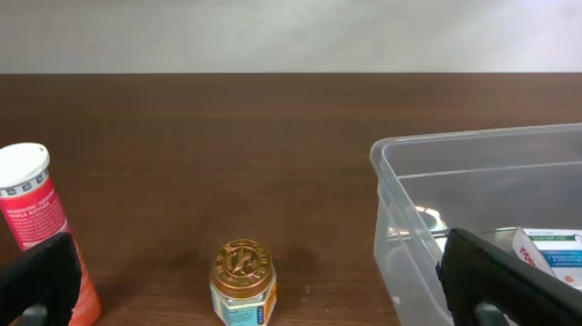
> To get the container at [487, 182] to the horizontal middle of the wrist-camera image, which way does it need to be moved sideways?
left
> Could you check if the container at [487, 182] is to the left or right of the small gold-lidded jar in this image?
right
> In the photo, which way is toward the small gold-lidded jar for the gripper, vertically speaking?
down
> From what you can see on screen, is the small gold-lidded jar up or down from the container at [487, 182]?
down
